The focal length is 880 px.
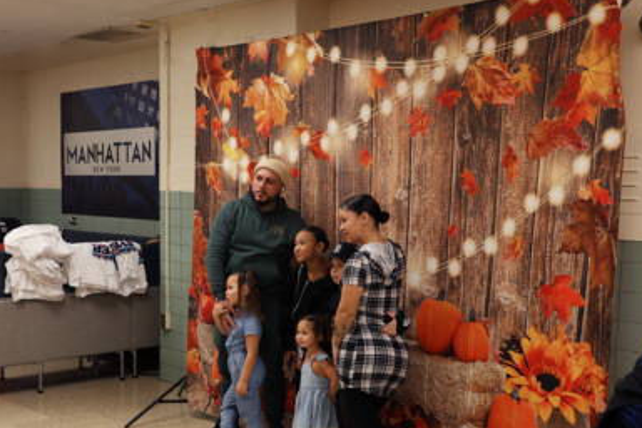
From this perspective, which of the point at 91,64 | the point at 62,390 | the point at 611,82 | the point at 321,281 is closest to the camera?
the point at 611,82

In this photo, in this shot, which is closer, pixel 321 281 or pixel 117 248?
pixel 321 281

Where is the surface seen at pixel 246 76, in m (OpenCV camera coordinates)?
(-0.46, -0.84, 5.41)

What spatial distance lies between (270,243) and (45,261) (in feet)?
6.79

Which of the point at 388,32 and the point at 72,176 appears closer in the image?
the point at 388,32

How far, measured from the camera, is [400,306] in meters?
4.33

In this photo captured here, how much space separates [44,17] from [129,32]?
982 mm

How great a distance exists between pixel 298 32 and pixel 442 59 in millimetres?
1459

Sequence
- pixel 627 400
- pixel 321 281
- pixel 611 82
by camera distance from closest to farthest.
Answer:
pixel 627 400
pixel 611 82
pixel 321 281

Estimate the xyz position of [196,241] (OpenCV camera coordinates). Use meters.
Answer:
(-0.83, 0.18, 5.75)

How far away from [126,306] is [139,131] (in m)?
1.99

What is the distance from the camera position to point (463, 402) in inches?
172

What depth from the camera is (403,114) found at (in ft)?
15.2

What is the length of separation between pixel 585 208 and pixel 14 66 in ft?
22.7

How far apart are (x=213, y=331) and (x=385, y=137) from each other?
1746 mm

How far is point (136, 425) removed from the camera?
5470 mm

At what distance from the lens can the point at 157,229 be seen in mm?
7761

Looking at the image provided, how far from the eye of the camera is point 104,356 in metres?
7.41

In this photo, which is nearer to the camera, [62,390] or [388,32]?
[388,32]

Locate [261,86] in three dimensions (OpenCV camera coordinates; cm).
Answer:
(-36, -76, 531)

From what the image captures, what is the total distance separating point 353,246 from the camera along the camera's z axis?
4485mm

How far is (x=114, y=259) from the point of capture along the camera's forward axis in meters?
6.52

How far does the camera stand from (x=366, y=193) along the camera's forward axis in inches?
189
